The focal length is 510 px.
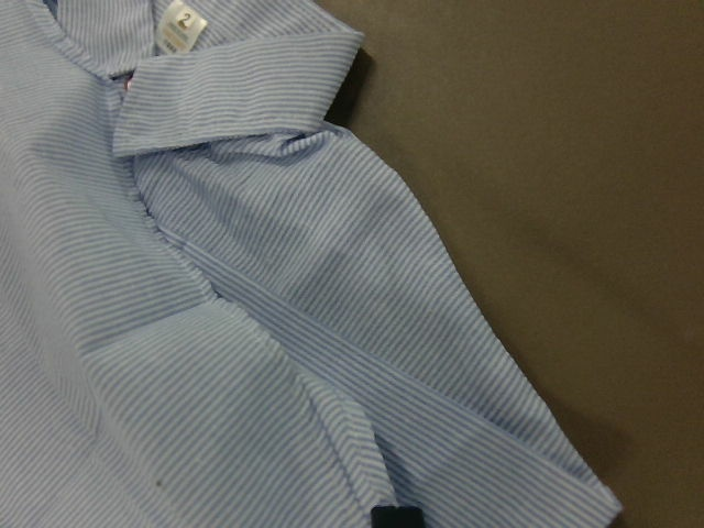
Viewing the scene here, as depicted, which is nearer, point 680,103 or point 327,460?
point 327,460

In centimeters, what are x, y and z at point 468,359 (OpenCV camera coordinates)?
(4.4, 3.7, 19.3)

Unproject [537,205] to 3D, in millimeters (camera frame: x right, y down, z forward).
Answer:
(71, -22, 195)

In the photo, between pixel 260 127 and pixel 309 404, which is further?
pixel 260 127

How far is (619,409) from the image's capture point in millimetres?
180

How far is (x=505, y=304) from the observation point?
0.194 m

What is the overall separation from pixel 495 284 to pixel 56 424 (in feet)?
0.613

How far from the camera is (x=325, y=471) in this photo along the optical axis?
163mm

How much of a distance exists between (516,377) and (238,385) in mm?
101

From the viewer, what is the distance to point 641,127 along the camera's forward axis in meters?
0.188

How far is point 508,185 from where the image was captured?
0.653ft

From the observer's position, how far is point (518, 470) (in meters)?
0.177

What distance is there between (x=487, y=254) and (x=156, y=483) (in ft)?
0.460

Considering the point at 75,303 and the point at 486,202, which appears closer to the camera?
the point at 75,303

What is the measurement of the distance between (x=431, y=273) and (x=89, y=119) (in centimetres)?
16.9

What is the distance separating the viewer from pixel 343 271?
20.9cm

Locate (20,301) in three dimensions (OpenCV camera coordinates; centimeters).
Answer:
(-14.4, 1.7, 21.9)

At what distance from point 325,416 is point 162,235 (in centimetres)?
11.3

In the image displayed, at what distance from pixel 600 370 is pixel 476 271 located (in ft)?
0.184

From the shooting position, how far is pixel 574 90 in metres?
0.196

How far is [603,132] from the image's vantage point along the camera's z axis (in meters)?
0.192
